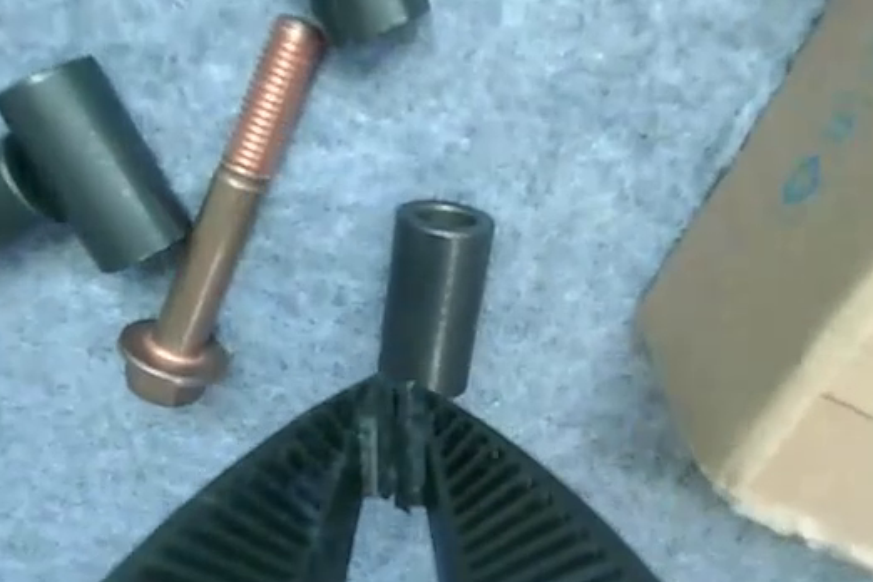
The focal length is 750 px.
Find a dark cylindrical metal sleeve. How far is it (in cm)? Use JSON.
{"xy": [444, 239], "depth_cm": 12.9}
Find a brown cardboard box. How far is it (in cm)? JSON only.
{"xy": [800, 316], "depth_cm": 9.8}
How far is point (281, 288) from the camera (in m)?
0.149
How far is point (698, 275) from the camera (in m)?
0.129
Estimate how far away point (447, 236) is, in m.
0.129
